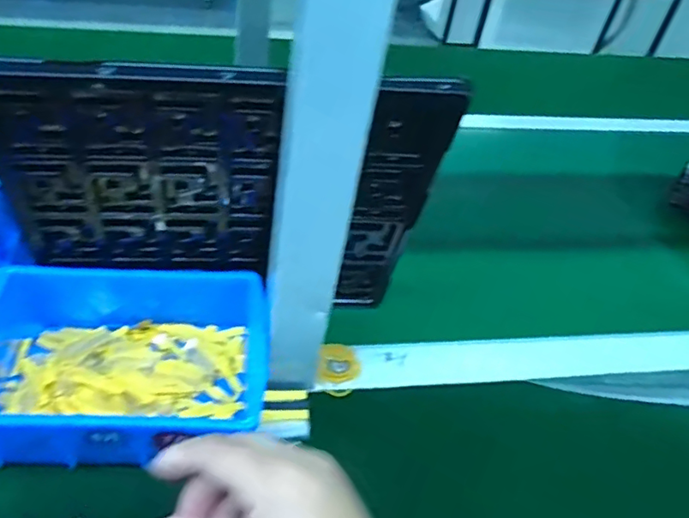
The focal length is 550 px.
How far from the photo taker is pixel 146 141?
332mm

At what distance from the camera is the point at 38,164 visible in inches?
13.18

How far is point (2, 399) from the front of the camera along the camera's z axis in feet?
1.214

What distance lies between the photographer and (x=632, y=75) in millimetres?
1258

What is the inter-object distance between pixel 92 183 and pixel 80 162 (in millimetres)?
20

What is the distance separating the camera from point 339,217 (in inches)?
12.84

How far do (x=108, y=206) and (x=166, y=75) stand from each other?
11.9 cm

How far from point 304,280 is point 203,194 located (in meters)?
0.095

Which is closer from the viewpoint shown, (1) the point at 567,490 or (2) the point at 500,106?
(1) the point at 567,490

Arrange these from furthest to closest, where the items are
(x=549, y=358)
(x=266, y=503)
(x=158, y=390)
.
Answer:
(x=549, y=358), (x=158, y=390), (x=266, y=503)

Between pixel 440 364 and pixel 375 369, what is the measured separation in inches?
2.32

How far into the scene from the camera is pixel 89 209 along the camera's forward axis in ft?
1.214

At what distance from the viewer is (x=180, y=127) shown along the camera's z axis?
332mm

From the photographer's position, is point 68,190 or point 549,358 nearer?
point 68,190

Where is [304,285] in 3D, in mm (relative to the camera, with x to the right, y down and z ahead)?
(-28, 17, 364)

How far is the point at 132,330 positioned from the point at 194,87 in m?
0.221

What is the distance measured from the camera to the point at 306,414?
40.4cm

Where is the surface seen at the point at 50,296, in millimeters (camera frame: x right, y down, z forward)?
(-235, 29, 416)

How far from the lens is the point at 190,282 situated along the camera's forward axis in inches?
17.28

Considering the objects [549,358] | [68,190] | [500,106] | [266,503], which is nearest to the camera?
[266,503]

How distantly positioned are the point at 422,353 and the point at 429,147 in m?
0.196

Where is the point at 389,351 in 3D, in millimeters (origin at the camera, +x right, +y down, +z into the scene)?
(37, 79, 483)

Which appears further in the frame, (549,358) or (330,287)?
(549,358)
